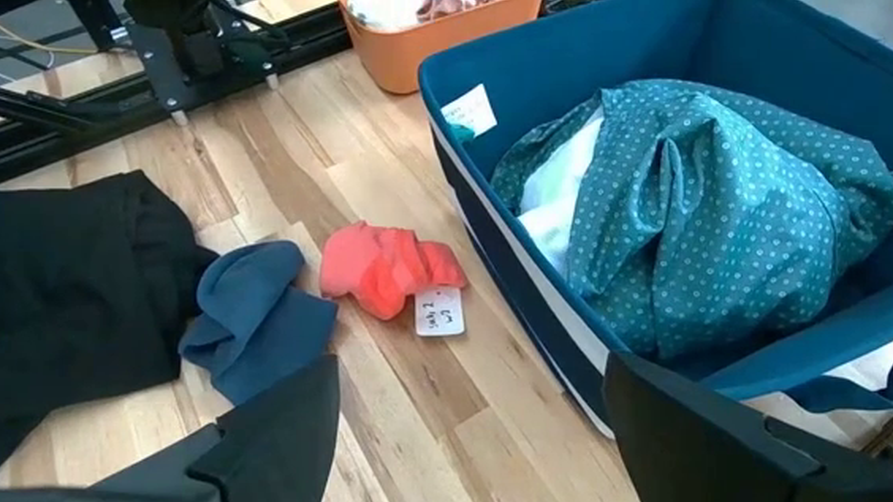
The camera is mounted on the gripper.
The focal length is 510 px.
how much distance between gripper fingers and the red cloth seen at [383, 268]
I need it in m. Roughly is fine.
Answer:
0.27 metres
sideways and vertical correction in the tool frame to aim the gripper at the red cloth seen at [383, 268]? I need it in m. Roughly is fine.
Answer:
left 0.04 metres; down 0.06 metres
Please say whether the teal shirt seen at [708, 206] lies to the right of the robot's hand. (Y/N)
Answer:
Y
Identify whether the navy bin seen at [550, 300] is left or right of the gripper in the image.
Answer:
right
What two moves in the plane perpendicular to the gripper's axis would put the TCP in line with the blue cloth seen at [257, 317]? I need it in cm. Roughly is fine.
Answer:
left 13 centimetres; down 9 centimetres
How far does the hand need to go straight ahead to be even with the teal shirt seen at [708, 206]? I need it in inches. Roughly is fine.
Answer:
8 inches
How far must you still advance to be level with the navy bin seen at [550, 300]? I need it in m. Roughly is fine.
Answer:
0.16 metres
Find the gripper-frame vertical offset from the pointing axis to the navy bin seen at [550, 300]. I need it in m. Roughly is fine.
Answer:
down 0.05 metres
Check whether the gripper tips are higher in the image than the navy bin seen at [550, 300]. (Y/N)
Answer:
N
